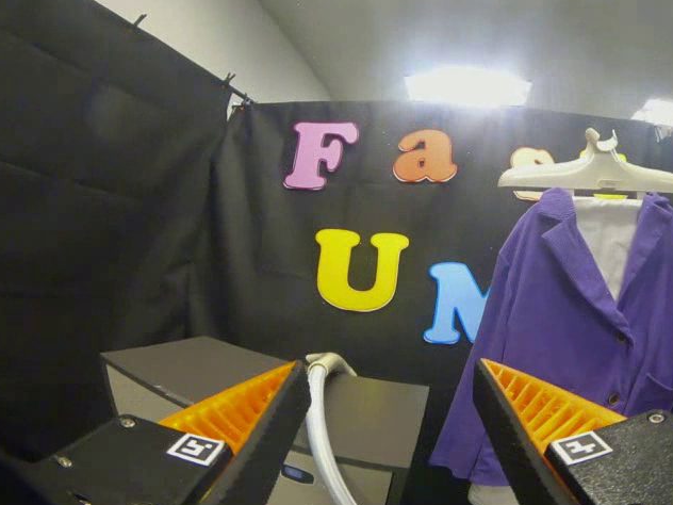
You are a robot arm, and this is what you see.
What's nearer the camera in this picture, point (571, 253) or point (269, 224)?
Answer: point (571, 253)
What's the depth to the purple jacket at (589, 321) (cm)? Just the number.
Answer: 41.6
is point (587, 103) closer than 100cm to the camera
True or false?
Answer: false
